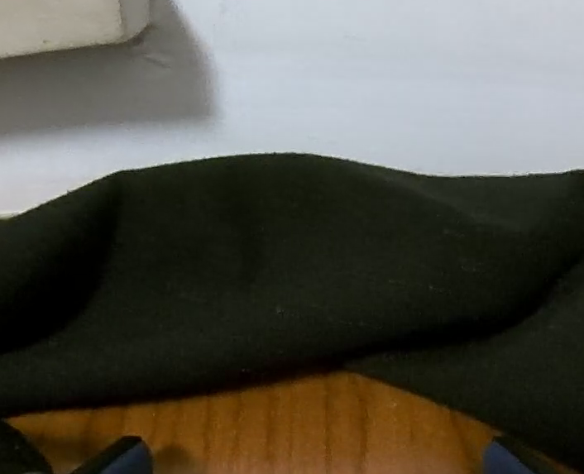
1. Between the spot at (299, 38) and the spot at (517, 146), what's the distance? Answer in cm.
Roughly 10 cm
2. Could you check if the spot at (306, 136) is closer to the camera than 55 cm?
Yes
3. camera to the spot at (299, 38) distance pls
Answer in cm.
Roughly 23 cm
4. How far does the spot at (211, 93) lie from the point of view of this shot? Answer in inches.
Roughly 10 in
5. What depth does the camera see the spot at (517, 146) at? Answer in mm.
Roughly 254 mm
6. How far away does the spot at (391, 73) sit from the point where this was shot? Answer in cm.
Roughly 24 cm
